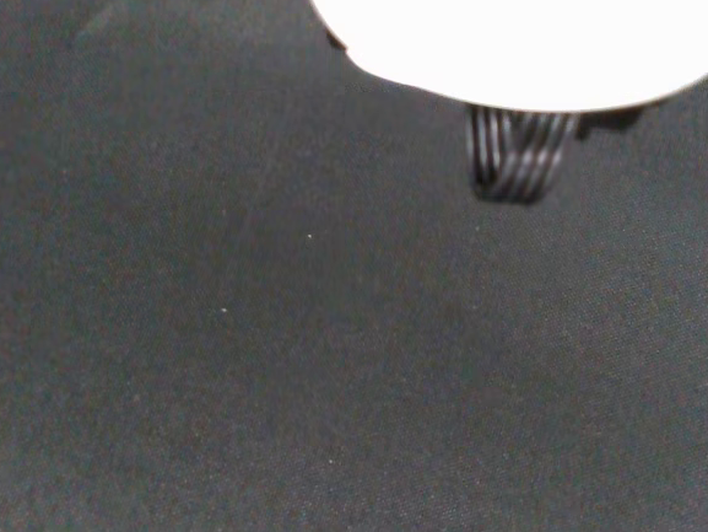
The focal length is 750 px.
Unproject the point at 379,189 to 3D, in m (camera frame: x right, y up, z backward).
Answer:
(0.006, 0.019, -0.187)

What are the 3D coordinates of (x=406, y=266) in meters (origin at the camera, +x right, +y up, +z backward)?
(0.013, 0.000, -0.184)

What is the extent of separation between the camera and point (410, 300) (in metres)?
0.183

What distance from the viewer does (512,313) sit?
184 millimetres

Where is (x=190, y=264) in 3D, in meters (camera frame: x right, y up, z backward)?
(-0.039, 0.000, -0.181)

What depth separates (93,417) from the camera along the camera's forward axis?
6.83 inches

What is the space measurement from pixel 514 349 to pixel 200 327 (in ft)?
0.249

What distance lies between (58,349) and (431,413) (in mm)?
89

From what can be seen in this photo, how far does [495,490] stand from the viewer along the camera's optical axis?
0.176 meters

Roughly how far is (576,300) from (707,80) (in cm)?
6.9

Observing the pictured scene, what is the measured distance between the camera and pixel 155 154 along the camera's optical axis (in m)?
0.185

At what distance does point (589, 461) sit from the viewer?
0.586 feet

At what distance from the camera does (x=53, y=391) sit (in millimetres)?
174

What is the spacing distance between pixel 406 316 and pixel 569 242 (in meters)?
0.045

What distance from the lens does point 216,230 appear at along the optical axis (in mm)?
183

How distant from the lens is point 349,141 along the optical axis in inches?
7.43

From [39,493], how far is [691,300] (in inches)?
6.33

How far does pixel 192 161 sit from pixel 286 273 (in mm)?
37
